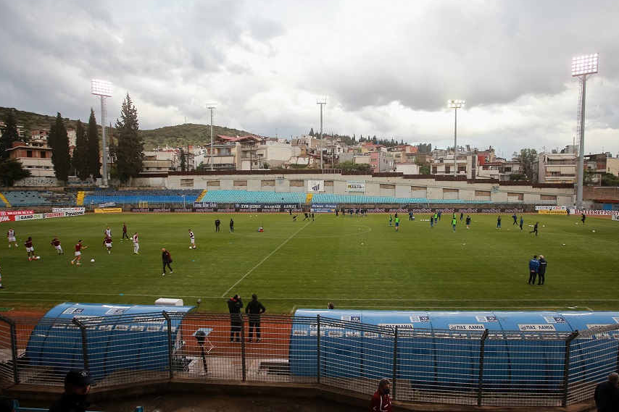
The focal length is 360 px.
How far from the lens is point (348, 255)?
74.9 ft

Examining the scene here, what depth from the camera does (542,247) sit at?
25375 mm

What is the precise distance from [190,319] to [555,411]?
6.38 m

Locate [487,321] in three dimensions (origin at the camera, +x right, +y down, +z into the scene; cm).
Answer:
(378, 247, 765)

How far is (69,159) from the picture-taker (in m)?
68.6

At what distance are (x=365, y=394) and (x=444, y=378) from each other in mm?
1483

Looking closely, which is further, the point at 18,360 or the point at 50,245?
the point at 50,245

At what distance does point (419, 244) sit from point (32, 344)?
935 inches

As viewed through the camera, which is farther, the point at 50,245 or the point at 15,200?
the point at 15,200

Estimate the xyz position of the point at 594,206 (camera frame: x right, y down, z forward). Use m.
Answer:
(47.92, 0.01, 60.41)

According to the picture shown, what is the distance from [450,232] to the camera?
32819 mm

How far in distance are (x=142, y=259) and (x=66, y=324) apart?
1614 centimetres

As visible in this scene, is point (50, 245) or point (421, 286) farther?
point (50, 245)

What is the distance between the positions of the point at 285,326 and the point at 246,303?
3179mm

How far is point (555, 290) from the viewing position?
1539 cm

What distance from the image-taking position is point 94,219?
45734 mm

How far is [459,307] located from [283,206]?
46.6 meters

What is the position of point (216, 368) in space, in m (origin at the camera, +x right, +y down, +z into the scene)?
(-1.81, 3.17, 6.94)

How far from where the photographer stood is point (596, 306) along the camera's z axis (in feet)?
43.5

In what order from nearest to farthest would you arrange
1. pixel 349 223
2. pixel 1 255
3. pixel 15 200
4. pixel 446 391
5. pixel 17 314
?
pixel 446 391, pixel 17 314, pixel 1 255, pixel 349 223, pixel 15 200

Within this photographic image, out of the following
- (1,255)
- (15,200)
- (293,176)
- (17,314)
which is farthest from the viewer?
(293,176)

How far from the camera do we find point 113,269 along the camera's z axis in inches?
750

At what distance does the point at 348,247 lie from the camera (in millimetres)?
25624
